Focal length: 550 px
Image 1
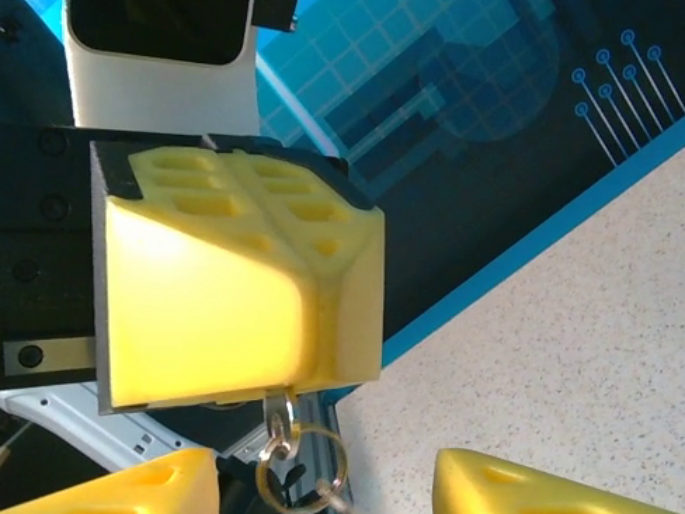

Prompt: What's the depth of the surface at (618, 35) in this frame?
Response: Approx. 28.3 inches

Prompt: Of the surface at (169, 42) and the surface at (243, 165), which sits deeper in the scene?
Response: The surface at (169, 42)

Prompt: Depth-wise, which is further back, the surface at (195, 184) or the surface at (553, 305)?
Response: The surface at (553, 305)

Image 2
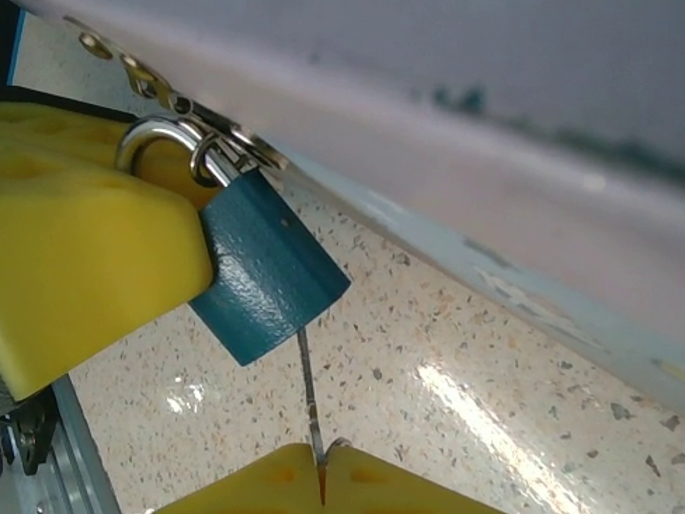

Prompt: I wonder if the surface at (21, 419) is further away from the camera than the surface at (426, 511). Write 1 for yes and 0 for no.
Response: 1

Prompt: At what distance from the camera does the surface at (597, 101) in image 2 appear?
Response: Approx. 1.7 inches

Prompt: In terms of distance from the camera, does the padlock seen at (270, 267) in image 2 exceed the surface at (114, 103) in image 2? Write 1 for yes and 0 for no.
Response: 0

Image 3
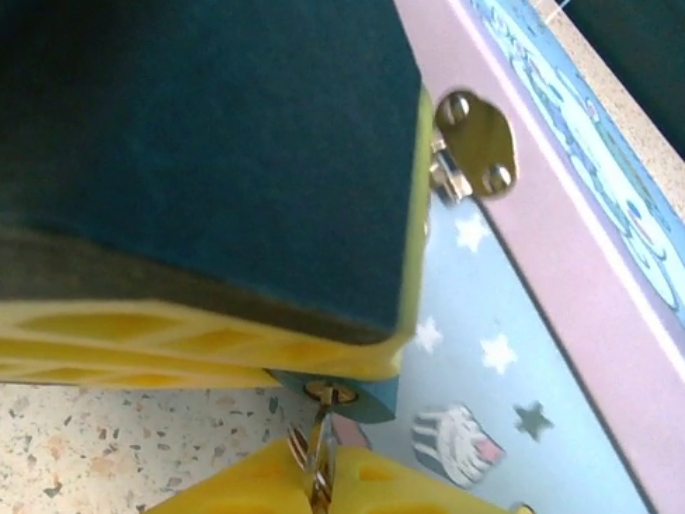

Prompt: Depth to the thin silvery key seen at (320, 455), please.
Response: Approx. 3.3 inches

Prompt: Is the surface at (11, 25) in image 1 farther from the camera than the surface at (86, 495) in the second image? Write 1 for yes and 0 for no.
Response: 0

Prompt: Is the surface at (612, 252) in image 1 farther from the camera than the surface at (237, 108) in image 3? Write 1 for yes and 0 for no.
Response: 1

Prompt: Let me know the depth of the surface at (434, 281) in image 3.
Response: Approx. 4.3 inches

